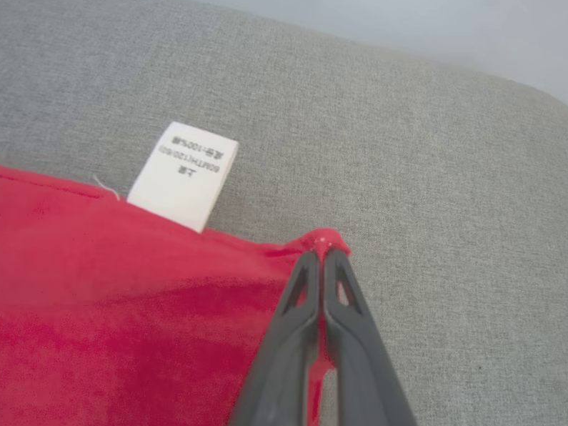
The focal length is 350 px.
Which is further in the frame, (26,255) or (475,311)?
(475,311)

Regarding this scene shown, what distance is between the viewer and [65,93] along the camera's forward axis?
0.682 feet

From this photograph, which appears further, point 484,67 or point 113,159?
point 484,67

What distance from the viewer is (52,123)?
0.198 meters

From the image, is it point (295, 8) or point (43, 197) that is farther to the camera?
point (295, 8)

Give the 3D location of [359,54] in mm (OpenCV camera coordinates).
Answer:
(57, -118, 268)

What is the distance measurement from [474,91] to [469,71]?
0.028 metres

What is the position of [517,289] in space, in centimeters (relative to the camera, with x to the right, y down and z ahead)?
(14.2, 4.6, 19.2)

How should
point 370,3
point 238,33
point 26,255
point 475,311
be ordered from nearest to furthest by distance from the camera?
point 26,255, point 475,311, point 238,33, point 370,3

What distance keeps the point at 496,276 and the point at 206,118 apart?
0.194m

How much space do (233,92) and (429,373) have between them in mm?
195

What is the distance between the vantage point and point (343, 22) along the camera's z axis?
40.6 cm

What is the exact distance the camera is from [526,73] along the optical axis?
1.365 feet

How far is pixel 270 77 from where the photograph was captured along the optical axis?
0.785ft

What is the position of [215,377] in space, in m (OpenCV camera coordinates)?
(-0.027, 0.065, 0.139)

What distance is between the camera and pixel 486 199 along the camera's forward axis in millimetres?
220

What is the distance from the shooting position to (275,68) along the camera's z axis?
244 millimetres

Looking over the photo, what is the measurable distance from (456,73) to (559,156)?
108 mm

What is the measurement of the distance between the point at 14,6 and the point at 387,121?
0.238m

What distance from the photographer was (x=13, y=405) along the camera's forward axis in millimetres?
131

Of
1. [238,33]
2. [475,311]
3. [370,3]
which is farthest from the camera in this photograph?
[370,3]

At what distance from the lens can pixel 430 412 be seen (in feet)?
0.501

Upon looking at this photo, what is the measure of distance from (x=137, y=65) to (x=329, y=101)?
11.5 centimetres
